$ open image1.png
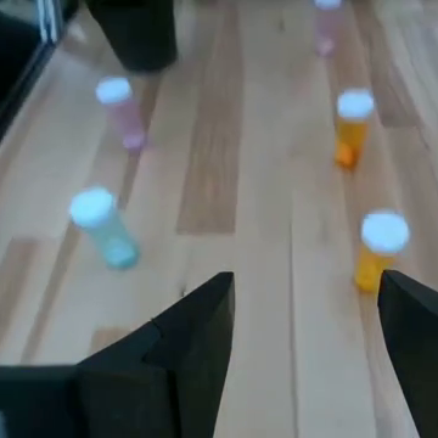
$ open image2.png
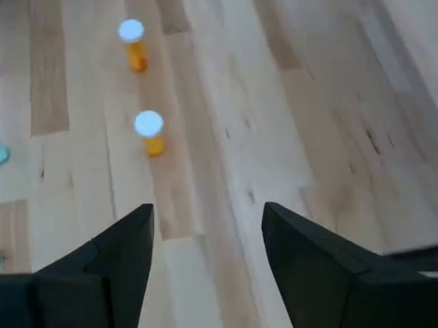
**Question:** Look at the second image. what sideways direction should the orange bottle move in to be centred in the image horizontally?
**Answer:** right

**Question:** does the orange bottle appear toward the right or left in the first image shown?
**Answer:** right

